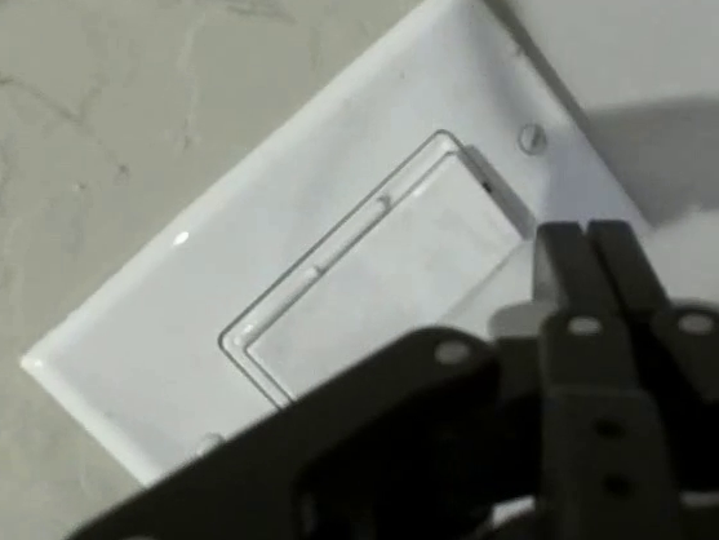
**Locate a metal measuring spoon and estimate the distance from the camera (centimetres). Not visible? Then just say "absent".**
absent

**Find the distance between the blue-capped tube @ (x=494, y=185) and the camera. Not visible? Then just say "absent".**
absent

**What's the length of the vector from the spot at (x=504, y=361) to the spot at (x=212, y=141)?**
9.4 centimeters

**Locate a light switch and estimate the distance from the camera (centimetres). Not visible? Then just say "absent".**
(x=258, y=228), 20.6 centimeters

